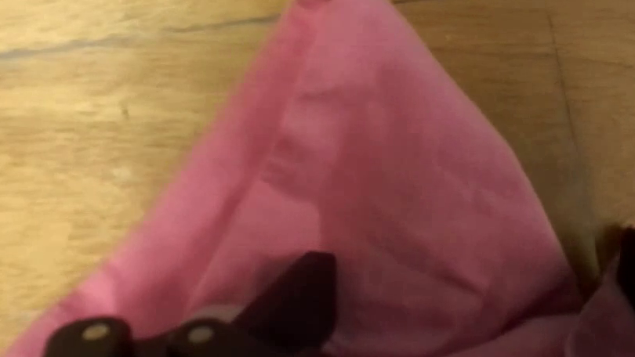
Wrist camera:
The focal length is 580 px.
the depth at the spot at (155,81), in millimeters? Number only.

152

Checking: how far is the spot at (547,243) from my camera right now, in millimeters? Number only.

159

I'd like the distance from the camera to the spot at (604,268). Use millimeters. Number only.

164

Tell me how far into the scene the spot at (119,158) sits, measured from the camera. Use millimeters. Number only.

151

